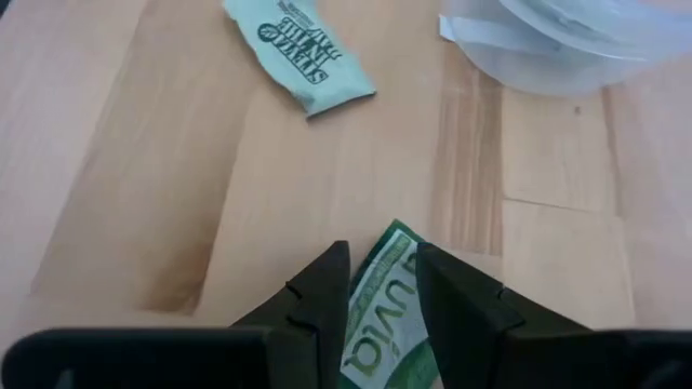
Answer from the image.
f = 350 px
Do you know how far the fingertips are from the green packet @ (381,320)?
1.9 centimetres

